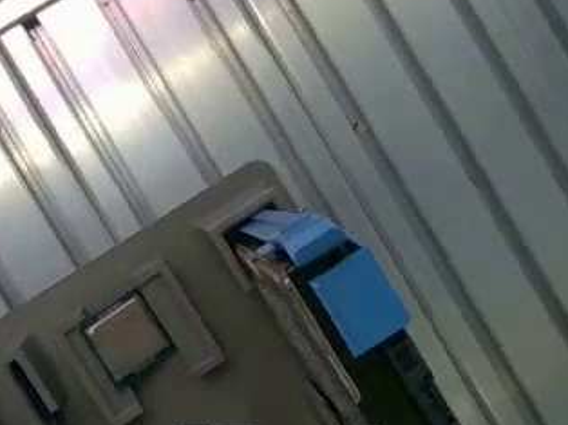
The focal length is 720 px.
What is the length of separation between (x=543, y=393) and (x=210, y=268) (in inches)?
7.40

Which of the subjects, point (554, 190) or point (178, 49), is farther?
point (554, 190)

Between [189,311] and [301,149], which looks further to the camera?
[301,149]

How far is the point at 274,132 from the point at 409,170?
0.07 metres

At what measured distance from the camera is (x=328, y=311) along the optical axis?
8.41 inches

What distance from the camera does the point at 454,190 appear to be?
39.1 centimetres

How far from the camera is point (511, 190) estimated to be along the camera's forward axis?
0.40 metres

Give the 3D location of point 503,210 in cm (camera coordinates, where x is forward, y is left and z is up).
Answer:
(39.7, -11.3, 0.1)

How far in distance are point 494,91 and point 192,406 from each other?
0.23m

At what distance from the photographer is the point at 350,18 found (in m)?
0.38

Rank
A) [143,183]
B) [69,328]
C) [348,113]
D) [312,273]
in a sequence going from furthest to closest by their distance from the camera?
[348,113] > [143,183] > [69,328] > [312,273]

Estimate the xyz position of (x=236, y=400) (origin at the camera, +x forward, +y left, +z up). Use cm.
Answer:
(36.3, 2.5, -9.4)

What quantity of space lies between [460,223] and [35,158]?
22.2 centimetres

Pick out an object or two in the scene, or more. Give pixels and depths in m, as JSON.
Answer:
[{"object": "holder", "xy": [219, 239], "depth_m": 0.323}, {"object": "disk", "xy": [350, 297], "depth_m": 0.217}, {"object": "processor chip", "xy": [120, 337], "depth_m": 0.343}]

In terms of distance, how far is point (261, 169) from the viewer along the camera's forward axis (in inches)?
14.36

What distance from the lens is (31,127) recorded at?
349 mm

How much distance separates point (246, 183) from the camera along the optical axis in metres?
0.36

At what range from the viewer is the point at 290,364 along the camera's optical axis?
368 mm
